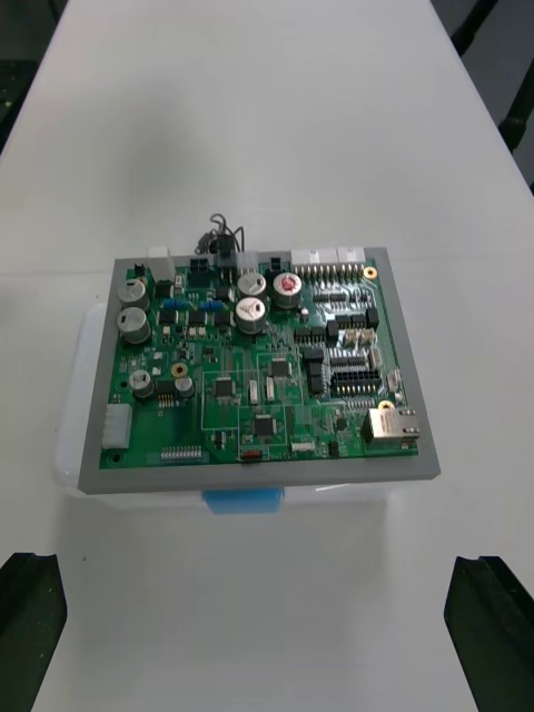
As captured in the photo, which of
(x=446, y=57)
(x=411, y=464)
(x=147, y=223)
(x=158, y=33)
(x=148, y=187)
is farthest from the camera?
(x=158, y=33)

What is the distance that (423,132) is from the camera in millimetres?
622

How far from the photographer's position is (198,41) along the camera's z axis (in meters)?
0.773

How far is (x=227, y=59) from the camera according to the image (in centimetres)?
73.9

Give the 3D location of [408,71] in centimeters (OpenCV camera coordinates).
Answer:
(24.2, -46.7, 70.8)

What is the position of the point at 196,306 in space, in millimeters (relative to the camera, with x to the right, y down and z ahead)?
(-42, -33, 284)

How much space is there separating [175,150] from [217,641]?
58.3 centimetres

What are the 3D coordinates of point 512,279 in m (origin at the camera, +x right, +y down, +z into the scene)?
(0.277, -0.085, 0.478)

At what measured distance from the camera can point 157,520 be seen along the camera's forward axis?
356mm

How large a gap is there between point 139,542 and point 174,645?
78 mm

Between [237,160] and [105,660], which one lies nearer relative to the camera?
[105,660]

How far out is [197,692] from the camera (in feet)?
0.976

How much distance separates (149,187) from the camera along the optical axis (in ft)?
1.870

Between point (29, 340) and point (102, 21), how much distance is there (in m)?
0.730

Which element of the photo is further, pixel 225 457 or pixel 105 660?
pixel 105 660

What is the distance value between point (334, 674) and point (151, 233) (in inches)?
18.48

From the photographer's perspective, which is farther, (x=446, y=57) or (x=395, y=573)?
(x=446, y=57)

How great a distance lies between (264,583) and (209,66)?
0.776 m

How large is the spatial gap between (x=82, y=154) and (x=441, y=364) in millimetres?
549

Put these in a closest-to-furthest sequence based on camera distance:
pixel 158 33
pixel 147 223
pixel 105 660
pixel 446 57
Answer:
pixel 105 660
pixel 147 223
pixel 446 57
pixel 158 33

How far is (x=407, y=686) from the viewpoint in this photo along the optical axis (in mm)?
297

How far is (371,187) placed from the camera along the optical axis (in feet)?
1.843

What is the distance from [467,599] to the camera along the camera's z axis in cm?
9.2
